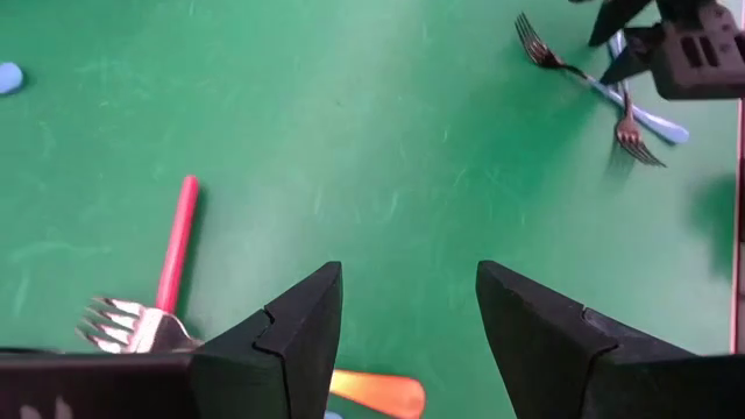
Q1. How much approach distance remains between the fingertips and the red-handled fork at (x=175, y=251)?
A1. 97 mm.

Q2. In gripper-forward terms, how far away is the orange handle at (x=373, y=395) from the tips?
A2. 65 mm.

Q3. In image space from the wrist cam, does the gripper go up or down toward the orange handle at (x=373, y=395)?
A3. Down.

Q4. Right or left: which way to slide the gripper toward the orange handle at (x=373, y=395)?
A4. Left.

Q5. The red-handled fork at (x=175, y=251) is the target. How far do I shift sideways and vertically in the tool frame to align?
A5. Left: 125 mm, down: 39 mm.

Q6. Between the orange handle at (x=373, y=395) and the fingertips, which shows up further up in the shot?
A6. The fingertips.

